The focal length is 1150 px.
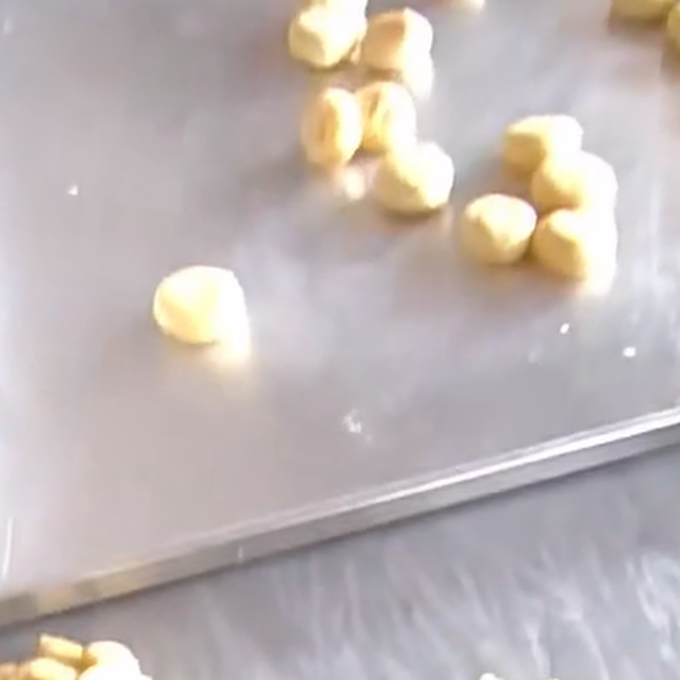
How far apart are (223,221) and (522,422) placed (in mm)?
222

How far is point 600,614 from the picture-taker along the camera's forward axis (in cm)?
46.2

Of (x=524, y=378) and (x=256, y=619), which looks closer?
(x=256, y=619)

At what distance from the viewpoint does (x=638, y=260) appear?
589 mm

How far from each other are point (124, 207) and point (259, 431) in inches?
7.37

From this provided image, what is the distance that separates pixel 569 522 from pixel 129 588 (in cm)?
19.0

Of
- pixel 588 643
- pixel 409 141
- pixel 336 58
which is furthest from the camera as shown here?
pixel 336 58

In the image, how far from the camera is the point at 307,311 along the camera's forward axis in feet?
1.910

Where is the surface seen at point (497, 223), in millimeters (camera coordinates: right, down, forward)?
(79, -57, 580)

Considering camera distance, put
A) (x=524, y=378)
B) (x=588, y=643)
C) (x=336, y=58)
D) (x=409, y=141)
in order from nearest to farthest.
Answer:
(x=588, y=643) < (x=524, y=378) < (x=409, y=141) < (x=336, y=58)

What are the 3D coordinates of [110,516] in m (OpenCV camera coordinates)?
(-0.099, 0.077, 0.506)

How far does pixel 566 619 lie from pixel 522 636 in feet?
0.067

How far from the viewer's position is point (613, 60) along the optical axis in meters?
0.719

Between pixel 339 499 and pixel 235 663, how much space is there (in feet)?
0.264

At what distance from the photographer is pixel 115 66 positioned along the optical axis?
29.72 inches

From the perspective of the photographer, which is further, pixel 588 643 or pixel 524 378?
pixel 524 378

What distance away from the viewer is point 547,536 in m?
0.485

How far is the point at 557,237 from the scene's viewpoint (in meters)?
0.578

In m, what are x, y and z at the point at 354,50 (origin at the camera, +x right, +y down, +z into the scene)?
(0.011, -0.173, 0.725)

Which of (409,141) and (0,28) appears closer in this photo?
(409,141)

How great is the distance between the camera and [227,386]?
55.6 centimetres

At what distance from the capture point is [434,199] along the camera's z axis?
62.2cm

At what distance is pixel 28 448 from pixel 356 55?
12.94 inches
